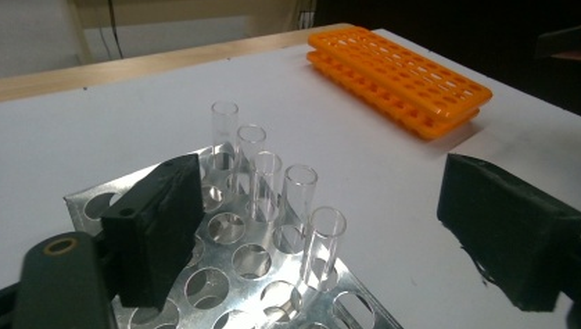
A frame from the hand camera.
Operator: How long would a straight line from point x=565, y=257 to point x=573, y=247 be, in centimeters? Number only.
Robot: 0.3
Operator: Please report the distance between the lens and point x=51, y=24. Use centimeters. Number only.
Robot: 207.2
Operator: Seen from the camera, which is farther off, point x=541, y=274 or point x=203, y=11?
Robot: point x=203, y=11
Operator: What's the distance from my viewpoint to point x=154, y=210, in centimeters? Number only.
Robot: 7.0
Operator: Compared to point x=565, y=257, how much farther from the lens is point x=223, y=39, in centimeters? Number only.
Robot: 206.1
Operator: distance camera point x=573, y=247
Use centimeters. Number only.
Robot: 6.4
Operator: Distance, point x=541, y=274 to point x=51, y=24, in centimeters? Number only.
Robot: 282.9
Operator: How distant is point x=154, y=210 from point x=223, y=39, in centimeters? Number only.
Robot: 228.6
